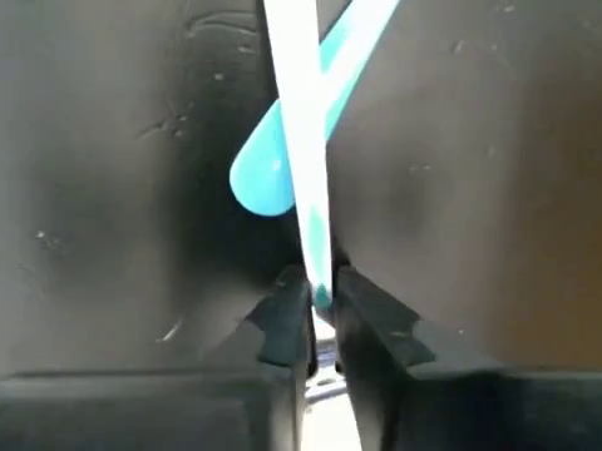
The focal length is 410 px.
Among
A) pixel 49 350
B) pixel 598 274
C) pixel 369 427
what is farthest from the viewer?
pixel 598 274

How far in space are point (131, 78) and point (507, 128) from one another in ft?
0.30

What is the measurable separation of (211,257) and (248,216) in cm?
1.4

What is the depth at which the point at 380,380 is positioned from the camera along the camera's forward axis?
2.82 inches

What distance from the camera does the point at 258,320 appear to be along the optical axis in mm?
73

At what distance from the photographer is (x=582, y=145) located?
0.11 metres

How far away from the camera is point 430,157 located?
0.10 metres

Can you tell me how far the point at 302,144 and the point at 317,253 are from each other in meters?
0.03

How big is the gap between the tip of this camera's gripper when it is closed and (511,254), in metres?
0.06

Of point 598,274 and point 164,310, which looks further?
point 598,274

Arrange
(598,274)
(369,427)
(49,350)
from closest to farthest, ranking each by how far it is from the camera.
(369,427), (49,350), (598,274)

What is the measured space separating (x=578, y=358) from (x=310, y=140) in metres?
0.12

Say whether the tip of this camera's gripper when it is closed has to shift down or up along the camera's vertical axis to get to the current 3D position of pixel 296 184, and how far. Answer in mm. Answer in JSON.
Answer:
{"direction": "up", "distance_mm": 27}

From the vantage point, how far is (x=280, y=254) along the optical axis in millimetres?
105

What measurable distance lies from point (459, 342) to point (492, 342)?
0.07 m

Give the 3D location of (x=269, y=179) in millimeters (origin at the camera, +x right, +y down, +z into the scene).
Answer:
(-7, -10, 90)

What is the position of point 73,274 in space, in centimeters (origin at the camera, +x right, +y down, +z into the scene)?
(-5.6, 1.2, 9.6)

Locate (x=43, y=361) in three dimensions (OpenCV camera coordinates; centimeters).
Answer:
(-6.7, 3.6, 10.2)

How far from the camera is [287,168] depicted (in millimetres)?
90

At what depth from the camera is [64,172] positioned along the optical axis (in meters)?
0.09

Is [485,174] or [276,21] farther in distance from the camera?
[485,174]

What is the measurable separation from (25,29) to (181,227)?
0.172 ft

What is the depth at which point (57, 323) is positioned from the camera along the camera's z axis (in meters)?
0.10

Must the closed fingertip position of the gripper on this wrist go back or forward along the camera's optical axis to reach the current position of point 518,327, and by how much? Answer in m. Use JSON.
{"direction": "forward", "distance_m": 0.019}

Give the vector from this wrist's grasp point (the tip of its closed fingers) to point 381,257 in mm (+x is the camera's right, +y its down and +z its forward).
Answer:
(18, -9, 2)

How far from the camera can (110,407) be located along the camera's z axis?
0.03 metres

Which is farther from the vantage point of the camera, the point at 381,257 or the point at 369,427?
the point at 381,257
